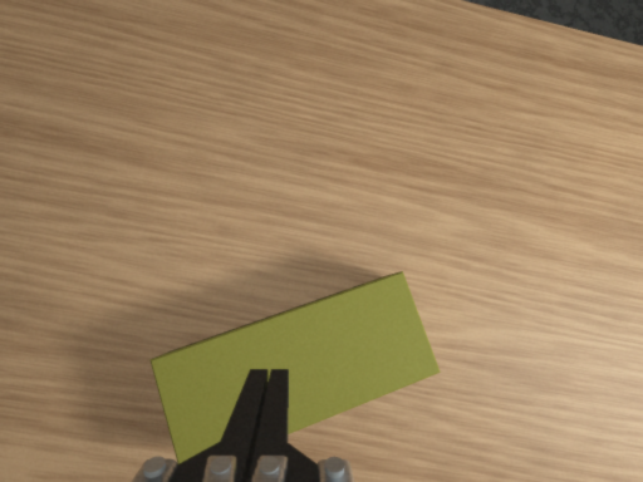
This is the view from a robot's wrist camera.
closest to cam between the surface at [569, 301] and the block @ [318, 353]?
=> the block @ [318, 353]
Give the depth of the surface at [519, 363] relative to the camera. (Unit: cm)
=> 21.5 centimeters
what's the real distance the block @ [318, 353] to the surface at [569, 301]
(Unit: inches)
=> 6.6 inches
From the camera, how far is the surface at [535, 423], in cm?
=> 21.0 centimeters
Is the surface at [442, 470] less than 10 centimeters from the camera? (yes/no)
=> no
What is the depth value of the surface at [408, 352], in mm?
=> 176 millimeters
